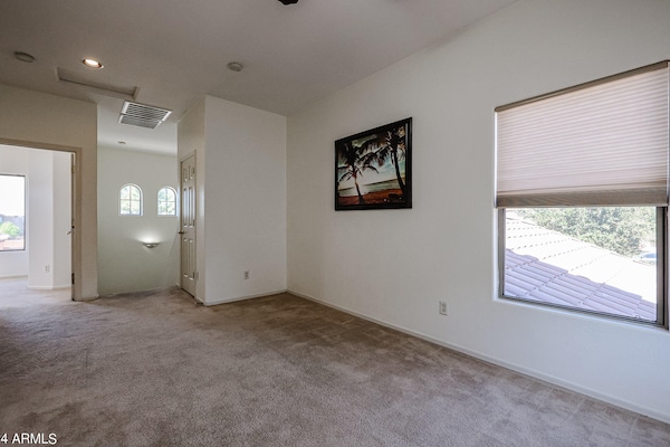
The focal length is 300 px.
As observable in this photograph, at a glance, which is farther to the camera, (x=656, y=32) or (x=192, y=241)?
(x=192, y=241)

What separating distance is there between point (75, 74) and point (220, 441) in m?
4.01

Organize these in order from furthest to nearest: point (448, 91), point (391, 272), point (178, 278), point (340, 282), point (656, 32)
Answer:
point (178, 278) → point (340, 282) → point (391, 272) → point (448, 91) → point (656, 32)

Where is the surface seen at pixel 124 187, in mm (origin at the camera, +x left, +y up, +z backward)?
(4948, 854, -7046)

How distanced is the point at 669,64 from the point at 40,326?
549 centimetres

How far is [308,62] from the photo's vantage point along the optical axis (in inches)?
120

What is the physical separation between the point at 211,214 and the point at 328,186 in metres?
1.58

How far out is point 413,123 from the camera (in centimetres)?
290

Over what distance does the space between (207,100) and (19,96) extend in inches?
87.0

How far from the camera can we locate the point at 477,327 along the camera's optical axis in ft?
8.03

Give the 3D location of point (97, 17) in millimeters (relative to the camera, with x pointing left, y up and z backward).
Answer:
(1864, 1620, -2346)

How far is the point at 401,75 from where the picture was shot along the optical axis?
3.03 m

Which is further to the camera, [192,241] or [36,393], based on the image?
[192,241]

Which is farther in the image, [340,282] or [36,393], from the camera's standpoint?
[340,282]

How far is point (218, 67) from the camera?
10.3ft

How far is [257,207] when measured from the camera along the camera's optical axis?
436 cm

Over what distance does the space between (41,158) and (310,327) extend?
5.45m

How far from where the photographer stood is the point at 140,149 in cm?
681

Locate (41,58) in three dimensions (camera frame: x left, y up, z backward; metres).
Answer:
(2.90, 1.63, -2.95)

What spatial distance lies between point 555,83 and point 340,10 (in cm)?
164

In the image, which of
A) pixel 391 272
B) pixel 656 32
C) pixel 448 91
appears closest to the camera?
pixel 656 32

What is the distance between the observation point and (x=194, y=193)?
4.20 m

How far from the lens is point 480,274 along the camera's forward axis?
2426 millimetres
